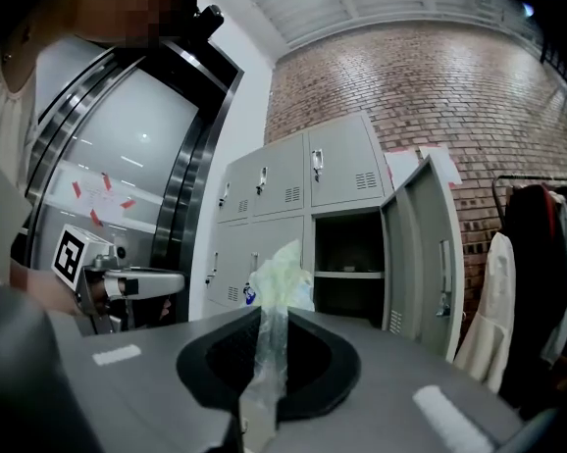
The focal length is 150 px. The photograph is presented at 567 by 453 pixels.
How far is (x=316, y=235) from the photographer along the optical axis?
0.57 meters

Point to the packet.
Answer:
[277,280]

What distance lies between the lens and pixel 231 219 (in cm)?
78.9

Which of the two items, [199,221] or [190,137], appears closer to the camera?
[199,221]

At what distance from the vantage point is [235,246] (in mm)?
718

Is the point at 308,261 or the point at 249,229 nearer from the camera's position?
the point at 308,261

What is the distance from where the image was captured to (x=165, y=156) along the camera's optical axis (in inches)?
31.91

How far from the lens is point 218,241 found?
0.80 m

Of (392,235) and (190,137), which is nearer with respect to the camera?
(392,235)

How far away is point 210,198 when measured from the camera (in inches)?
34.66

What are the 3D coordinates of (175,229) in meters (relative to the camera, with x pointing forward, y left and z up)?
(0.775, 0.656, -0.014)

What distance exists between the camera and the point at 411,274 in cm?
26.6

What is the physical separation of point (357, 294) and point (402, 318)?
42.2cm

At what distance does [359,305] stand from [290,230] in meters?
0.52

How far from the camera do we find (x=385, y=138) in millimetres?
872

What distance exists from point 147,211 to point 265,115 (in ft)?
5.50

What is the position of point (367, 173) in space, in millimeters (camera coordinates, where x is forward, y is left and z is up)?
(490, -305, 197)

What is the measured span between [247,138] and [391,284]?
1.50m
